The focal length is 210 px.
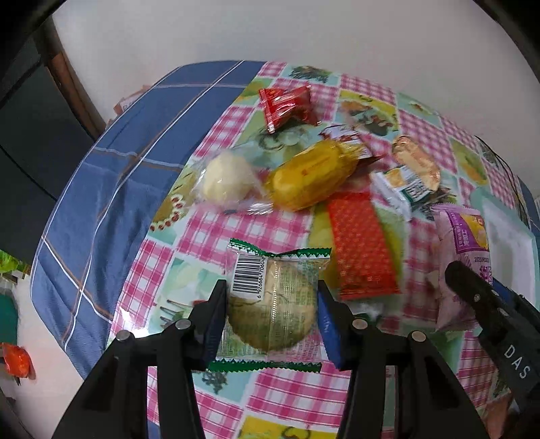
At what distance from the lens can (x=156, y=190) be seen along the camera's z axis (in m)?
0.23

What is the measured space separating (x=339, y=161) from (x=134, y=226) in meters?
0.24

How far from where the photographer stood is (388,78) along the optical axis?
306 millimetres

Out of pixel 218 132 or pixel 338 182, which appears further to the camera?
pixel 218 132

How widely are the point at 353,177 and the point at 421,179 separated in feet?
0.30

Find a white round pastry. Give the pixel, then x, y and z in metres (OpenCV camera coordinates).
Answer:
(226, 179), at (-0.039, -0.048, 0.181)

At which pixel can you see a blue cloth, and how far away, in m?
(135, 152), 0.267 m

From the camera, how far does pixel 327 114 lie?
27.7 cm

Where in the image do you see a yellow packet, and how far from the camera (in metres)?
[311,176], 0.180 metres

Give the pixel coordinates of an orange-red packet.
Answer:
(363,247)

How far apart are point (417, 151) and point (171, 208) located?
316 millimetres

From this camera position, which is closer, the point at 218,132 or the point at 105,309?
the point at 105,309

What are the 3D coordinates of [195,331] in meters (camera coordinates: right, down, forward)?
(-0.029, 0.039, 0.070)

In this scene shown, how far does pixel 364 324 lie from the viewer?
0.07 metres

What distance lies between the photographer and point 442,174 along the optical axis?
23.5 centimetres

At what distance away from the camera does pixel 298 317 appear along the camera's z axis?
0.10 metres

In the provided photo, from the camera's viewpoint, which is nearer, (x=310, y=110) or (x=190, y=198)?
(x=190, y=198)

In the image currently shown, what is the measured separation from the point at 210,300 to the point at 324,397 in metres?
0.15

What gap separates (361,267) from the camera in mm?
161

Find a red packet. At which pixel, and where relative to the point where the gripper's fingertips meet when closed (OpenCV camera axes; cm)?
[287, 105], offset (2.4, -20.3, 10.7)

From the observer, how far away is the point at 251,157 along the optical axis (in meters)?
0.25

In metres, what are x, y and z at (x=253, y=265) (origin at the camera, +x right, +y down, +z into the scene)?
(-0.009, 0.018, 0.111)
